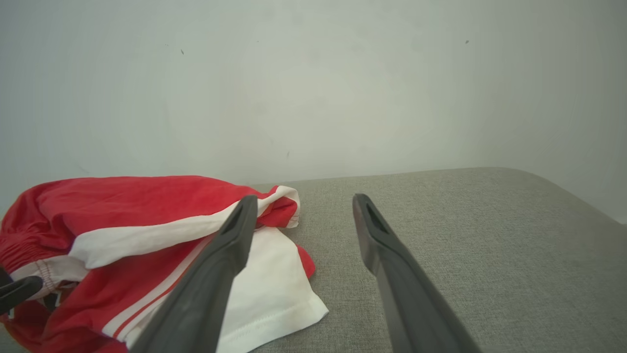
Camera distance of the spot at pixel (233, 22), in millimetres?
Approx. 438 millimeters
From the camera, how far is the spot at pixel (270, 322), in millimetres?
Approx. 175 millimeters
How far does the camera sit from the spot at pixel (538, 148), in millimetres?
Approx. 490 millimeters
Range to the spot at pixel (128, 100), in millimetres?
Approx. 513 millimeters
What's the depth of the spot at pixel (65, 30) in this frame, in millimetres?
Approx. 457 millimeters
